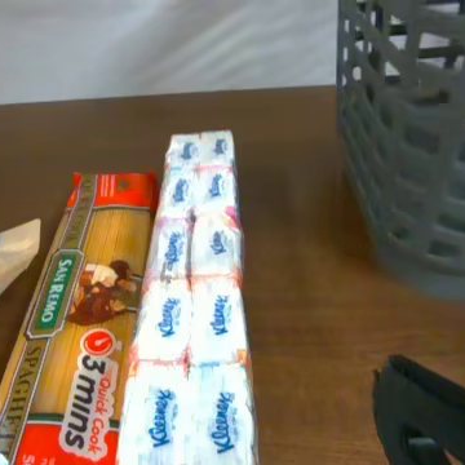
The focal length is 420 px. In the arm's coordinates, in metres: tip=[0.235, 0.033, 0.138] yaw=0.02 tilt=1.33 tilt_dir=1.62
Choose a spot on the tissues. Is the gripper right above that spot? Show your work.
Tissues: pixel (185, 310)
Where the gripper would land: below the picture
Gap right in the picture ≈ 0.000 m
Gap up in the picture ≈ 0.086 m
Picture right, in the arm's axes = (cos(yaw), sin(yaw)) = (cos(0.02), sin(0.02)) = (1.000, 0.020)
Picture up, in the arm's axes = (-sin(yaw), cos(yaw)) = (-0.020, 1.000)
Move = gap right · picture right + gap up · picture up = 0.000 · (1.000, 0.020) + 0.086 · (-0.020, 1.000) = (-0.002, 0.086) m
Goal = tip + move = (0.235, 0.033) + (-0.002, 0.086) = (0.233, 0.119) m
Distance to move = √((-0.002)² + 0.086²) = 0.086 m
Lined up (within 0.02 m)? 0.086 ≥ 0.02, so no
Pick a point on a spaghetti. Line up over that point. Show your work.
Spaghetti: pixel (80, 322)
Where the gripper would land: below the picture
Gap right in the picture ≈ -0.069 m
Gap up in the picture ≈ 0.113 m
Picture right, in the arm's axes = (cos(yaw), sin(yaw)) = (cos(0.02), sin(0.02)) = (1.000, 0.020)
Picture up, in the arm's axes = (-sin(yaw), cos(yaw)) = (-0.020, 1.000)
Move = gap right · picture right + gap up · picture up = -0.069 · (1.000, 0.020) + 0.113 · (-0.020, 1.000) = (-0.071, 0.112) m
Goal = tip + move = (0.235, 0.033) + (-0.071, 0.112) = (0.164, 0.145) m
Distance to move = √((-0.071)² + 0.112²) = 0.133 m
Already lined up (within 0.02 m)? 0.133 ≥ 0.02, so no
